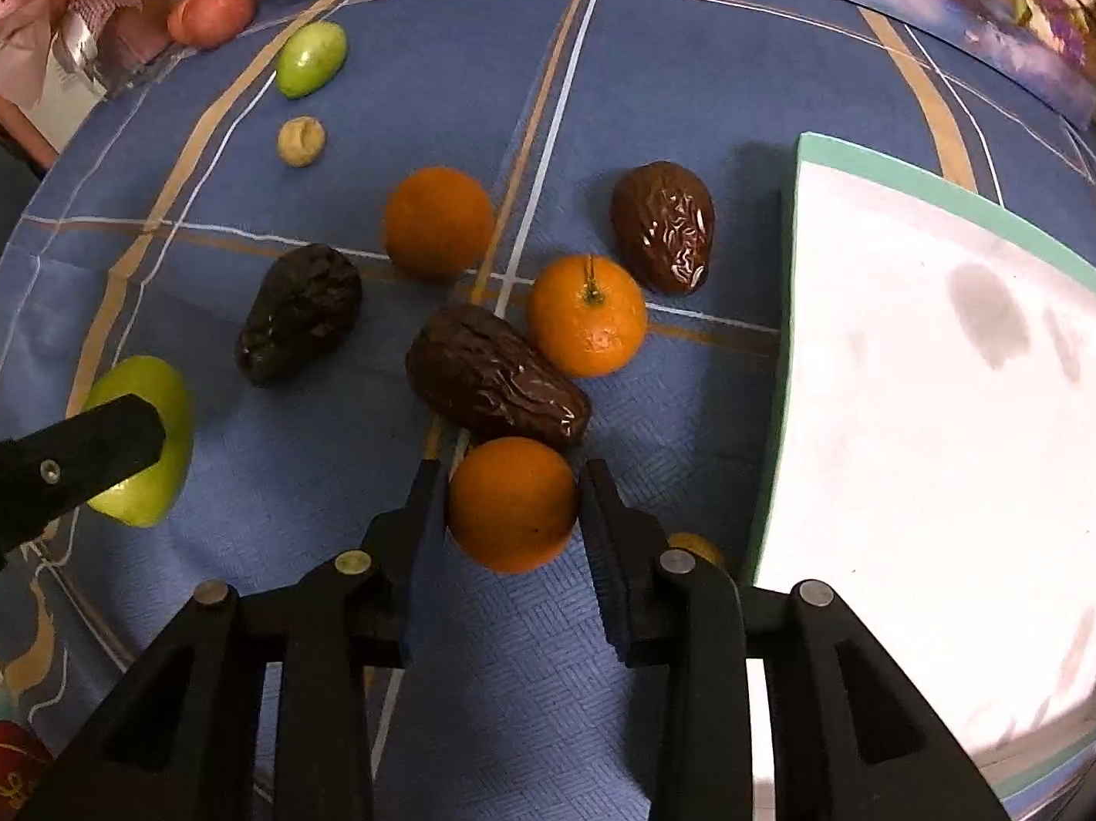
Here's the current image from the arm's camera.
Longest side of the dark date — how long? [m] 0.054 metres.
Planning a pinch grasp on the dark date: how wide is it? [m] 0.030 metres.
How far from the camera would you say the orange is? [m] 0.101 metres.
